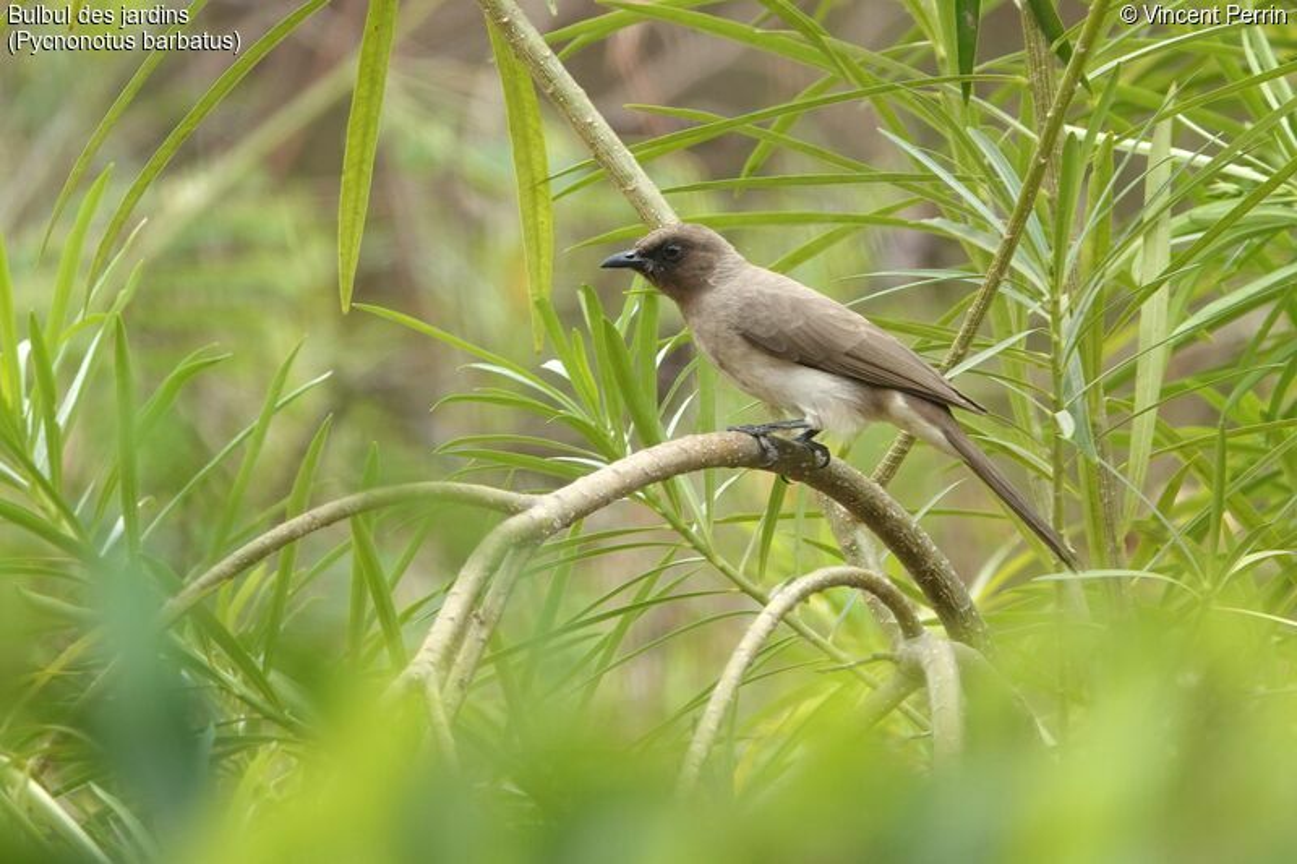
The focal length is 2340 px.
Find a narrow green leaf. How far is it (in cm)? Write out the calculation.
Location: (1151, 315)
Edge pixels: (1129, 519), (1164, 120)
Size in the image = √((1164 − 1129)² + (519 − 120)²) = 401 px
Physical size ≈ 12.6 cm
Depth = focal length × physical size ÷ size in the image = 2340 × 12.6 ÷ 401 = 73.5 cm
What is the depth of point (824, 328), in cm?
103.6
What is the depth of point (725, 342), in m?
1.04
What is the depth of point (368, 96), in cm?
76.0
